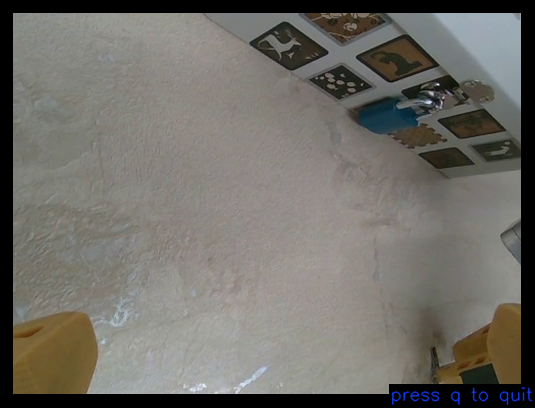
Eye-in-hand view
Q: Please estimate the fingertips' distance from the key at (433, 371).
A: I'd put it at 21.3 centimetres.
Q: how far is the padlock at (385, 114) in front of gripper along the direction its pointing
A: 14.5 centimetres ahead.
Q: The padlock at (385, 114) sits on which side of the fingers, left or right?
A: Right, I think.
